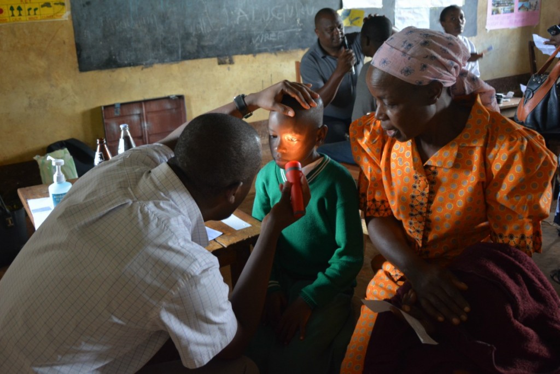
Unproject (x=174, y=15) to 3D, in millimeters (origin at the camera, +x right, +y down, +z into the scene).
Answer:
(-1066, -1733, 5270)

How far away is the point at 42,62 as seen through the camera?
4684 millimetres

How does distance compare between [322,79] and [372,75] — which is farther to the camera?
[322,79]

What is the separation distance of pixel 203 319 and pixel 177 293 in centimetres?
11

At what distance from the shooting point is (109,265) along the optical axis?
123 cm

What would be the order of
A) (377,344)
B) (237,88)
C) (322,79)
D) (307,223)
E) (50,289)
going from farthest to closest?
(237,88) > (322,79) > (307,223) > (377,344) > (50,289)

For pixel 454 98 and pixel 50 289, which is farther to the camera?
pixel 454 98

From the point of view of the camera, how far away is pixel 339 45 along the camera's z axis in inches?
178

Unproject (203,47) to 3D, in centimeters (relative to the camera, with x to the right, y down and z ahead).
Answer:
(-82, -149, 556)

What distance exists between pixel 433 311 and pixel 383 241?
1.24 ft

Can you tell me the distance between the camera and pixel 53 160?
2.62 meters

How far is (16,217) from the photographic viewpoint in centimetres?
285

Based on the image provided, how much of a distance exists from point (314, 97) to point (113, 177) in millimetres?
888

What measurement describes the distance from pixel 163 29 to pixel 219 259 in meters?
3.84

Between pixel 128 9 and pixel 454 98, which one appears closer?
pixel 454 98

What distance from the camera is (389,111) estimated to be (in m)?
1.64

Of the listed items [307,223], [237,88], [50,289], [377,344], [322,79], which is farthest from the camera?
[237,88]

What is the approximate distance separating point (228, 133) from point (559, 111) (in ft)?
10.9

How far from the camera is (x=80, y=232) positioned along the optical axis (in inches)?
50.4

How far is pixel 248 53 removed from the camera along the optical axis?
5.91 m

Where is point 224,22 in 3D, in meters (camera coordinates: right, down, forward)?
(-0.60, -1.78, 5.62)

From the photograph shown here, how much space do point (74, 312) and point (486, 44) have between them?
26.4 feet

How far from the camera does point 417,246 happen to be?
1.82m
